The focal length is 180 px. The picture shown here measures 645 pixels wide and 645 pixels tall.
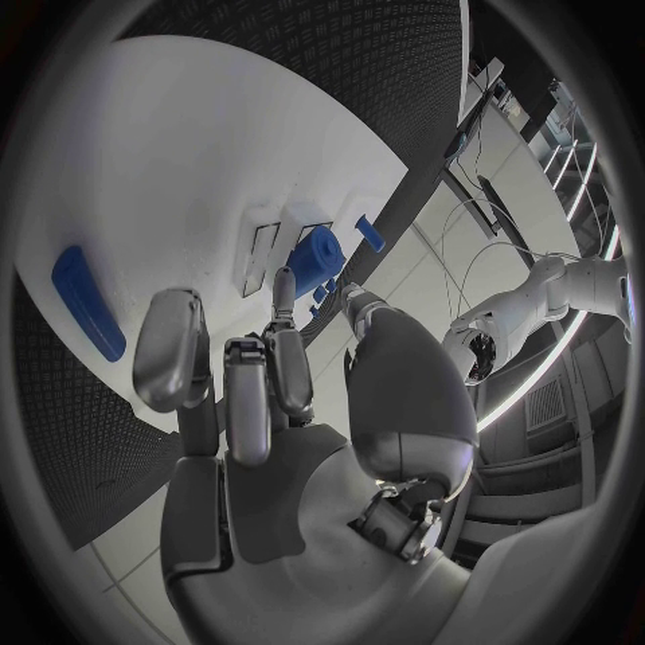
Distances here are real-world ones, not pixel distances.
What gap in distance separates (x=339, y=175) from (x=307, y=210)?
43 mm

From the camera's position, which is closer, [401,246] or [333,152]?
[333,152]

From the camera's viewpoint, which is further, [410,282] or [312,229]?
[410,282]

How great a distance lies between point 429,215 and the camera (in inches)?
50.76

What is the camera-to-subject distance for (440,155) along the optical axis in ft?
1.175

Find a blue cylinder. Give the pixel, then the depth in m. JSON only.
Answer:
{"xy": [311, 260], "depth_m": 0.126}

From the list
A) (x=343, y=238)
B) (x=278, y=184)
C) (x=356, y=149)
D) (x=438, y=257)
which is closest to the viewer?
(x=278, y=184)

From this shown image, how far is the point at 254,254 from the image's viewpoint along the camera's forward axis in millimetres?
109

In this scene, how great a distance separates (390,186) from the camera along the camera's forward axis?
23.6 cm

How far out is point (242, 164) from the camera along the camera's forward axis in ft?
0.231

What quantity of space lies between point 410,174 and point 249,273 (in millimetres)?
355

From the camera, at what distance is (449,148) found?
35.9cm

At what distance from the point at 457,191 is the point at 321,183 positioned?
89.0 cm

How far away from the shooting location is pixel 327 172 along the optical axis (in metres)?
0.122

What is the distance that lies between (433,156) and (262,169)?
18.53 inches

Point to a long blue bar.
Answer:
(88, 303)

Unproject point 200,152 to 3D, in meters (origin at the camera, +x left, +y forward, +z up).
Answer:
(0.047, 0.051, 0.055)

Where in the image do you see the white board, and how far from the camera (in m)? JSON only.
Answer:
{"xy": [176, 176], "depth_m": 0.050}

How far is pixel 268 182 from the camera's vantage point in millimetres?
90

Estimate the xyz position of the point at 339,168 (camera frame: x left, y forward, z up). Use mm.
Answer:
(-18, 128, 101)
